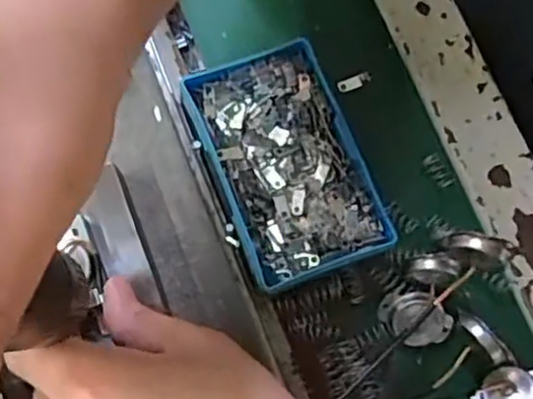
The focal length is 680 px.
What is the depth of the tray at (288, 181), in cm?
34.3
